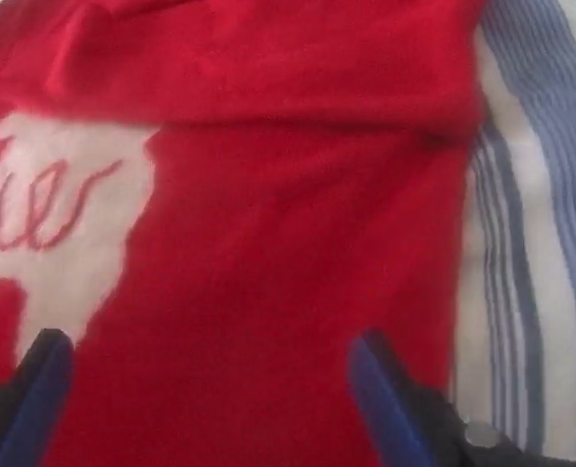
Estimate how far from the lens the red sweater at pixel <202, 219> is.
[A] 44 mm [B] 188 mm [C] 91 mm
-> [B]
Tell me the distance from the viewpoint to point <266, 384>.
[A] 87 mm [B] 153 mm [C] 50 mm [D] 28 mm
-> [B]
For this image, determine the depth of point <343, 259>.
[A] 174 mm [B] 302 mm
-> [A]
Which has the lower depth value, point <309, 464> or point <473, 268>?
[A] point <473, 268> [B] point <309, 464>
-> [B]
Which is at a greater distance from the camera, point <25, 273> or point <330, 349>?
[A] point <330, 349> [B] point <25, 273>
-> [B]
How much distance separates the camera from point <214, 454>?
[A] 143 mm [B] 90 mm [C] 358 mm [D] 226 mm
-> [A]
